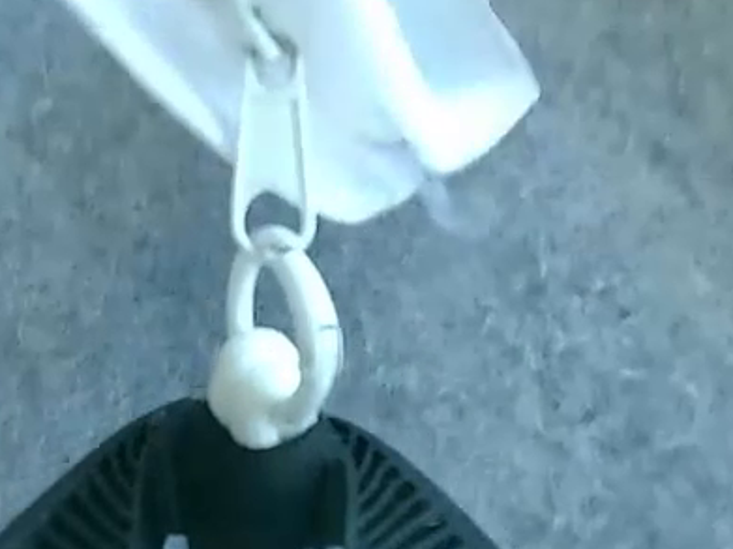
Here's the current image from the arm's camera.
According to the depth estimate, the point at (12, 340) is 8.7 inches from the camera.
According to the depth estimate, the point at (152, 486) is 4.2 inches from the camera.
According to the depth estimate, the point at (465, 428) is 9.0 inches from the camera.
